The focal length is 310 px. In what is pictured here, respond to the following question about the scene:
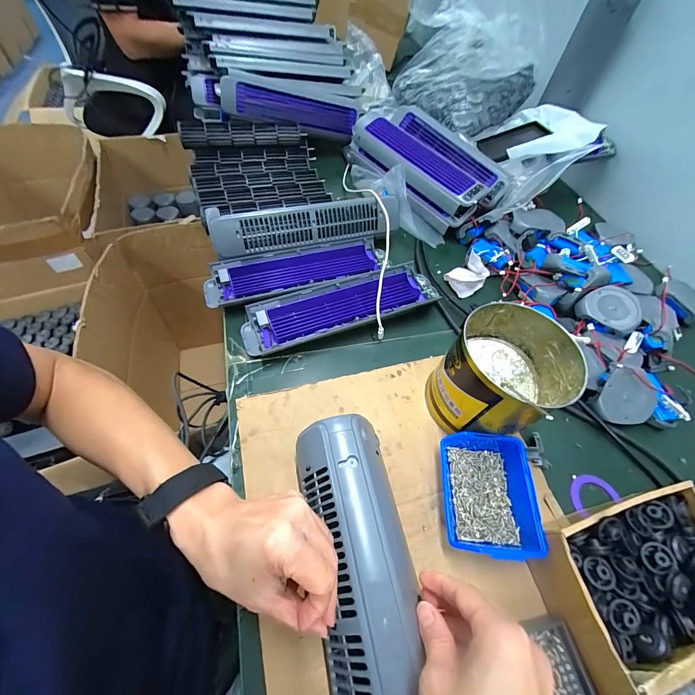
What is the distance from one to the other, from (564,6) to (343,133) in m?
0.477

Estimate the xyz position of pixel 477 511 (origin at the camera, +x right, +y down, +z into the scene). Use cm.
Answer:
(13.5, 17.1, 32.7)

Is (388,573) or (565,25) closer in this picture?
(388,573)

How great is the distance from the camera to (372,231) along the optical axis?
1.713 ft

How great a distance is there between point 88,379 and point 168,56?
35.62 inches

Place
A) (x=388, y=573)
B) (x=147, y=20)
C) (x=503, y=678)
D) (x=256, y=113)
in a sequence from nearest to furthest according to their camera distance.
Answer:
(x=503, y=678)
(x=388, y=573)
(x=256, y=113)
(x=147, y=20)

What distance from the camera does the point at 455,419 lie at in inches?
13.96

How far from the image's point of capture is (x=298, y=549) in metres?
0.202

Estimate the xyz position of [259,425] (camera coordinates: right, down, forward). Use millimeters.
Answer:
(-102, 90, 364)

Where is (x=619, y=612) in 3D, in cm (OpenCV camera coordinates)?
(21.9, 21.4, 25.4)

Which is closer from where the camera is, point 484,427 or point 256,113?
point 484,427

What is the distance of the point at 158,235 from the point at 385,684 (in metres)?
0.904

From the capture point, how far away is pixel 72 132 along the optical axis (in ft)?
2.998

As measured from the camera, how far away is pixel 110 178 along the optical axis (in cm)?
100.3

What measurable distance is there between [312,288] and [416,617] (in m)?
0.376

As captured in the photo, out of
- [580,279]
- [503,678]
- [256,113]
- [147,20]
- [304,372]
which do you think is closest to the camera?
[503,678]

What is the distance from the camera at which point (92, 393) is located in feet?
0.894

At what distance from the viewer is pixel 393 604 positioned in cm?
22.2

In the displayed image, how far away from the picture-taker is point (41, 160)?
89.4cm

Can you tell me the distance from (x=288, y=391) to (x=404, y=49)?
1189mm

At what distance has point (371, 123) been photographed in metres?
0.608

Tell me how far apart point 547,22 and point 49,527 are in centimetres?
101.4

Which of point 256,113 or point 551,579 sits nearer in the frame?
point 551,579
